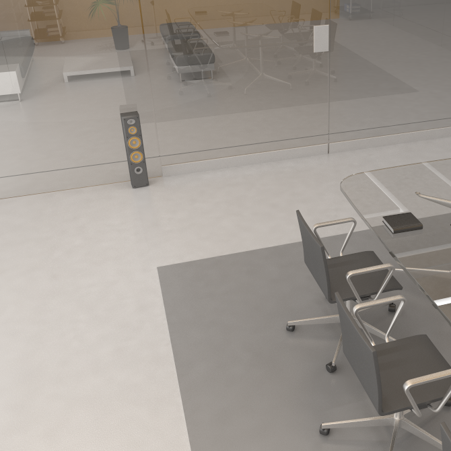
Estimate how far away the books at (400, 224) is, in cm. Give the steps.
Opposite edges: (385, 226), (418, 220)
True size ≈ 19.7 cm
Size in the image = sqrt((418 - 385)^2 + (226 - 220)^2) = 34 px
Focal length ≈ 600 px
Depth = focal length * true size / size in the image = 600 * 19.7 / 34 = 347.6 cm
